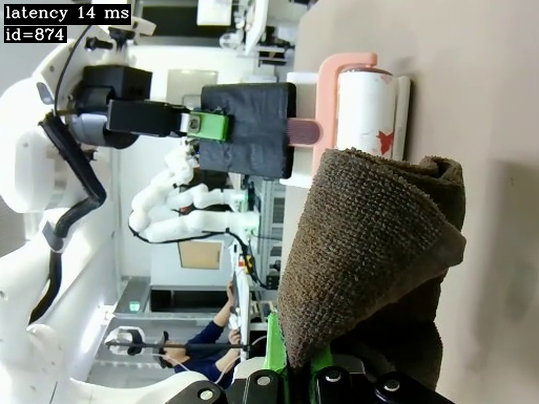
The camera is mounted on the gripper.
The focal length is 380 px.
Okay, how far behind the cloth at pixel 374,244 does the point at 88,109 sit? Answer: 248 millimetres.
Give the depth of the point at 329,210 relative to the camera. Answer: 128 millimetres.
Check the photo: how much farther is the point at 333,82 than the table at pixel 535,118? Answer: 145 millimetres.
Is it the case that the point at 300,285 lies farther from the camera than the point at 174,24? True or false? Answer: False.
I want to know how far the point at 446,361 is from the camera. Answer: 232 millimetres.
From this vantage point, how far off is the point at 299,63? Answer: 713 millimetres.
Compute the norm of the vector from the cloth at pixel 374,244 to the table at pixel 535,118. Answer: 128 millimetres.
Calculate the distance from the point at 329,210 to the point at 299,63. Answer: 647 millimetres.
